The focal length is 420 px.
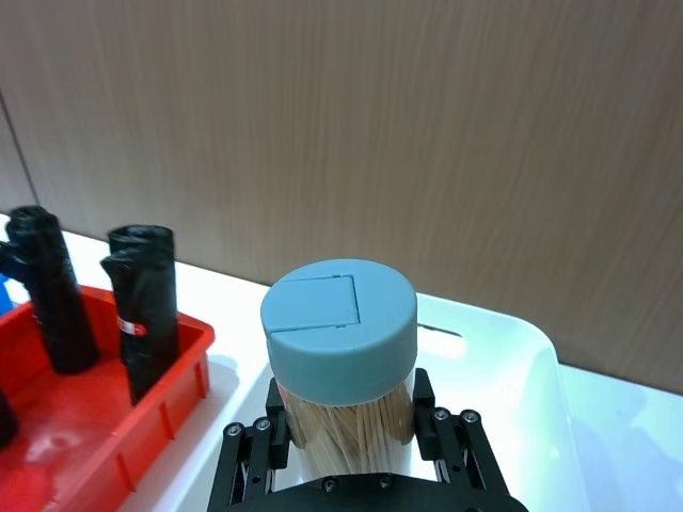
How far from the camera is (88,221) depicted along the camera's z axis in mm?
598

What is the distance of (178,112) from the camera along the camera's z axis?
1.516ft

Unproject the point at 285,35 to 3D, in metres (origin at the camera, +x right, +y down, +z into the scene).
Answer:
(-0.050, -0.204, 0.386)

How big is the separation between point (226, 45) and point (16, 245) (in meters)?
0.26

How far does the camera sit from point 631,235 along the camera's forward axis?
1.230 feet

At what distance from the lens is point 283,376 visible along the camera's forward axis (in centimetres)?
11.9

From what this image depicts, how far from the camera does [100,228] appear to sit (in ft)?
1.96

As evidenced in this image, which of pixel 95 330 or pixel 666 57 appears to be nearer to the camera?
pixel 666 57

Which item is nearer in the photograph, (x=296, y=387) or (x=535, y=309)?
(x=296, y=387)

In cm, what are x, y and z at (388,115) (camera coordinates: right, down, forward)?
(4.6, -13.2, 39.2)

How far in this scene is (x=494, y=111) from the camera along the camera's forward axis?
14.25 inches

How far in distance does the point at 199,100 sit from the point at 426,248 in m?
0.29

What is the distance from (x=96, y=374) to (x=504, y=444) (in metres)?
0.38

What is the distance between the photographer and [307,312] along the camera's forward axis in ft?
0.40

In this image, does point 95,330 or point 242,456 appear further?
point 95,330

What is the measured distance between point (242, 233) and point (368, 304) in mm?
420

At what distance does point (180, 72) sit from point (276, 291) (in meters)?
0.40

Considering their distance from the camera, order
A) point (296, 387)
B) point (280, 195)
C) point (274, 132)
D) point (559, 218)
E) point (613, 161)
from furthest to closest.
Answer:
point (280, 195), point (274, 132), point (559, 218), point (613, 161), point (296, 387)

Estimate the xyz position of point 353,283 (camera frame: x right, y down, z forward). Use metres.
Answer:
(0.004, 0.008, 0.132)

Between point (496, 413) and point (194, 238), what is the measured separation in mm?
408

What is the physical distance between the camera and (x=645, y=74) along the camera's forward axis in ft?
1.04

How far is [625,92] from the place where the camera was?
32.5 centimetres

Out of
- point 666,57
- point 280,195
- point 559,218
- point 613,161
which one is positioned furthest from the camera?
point 280,195
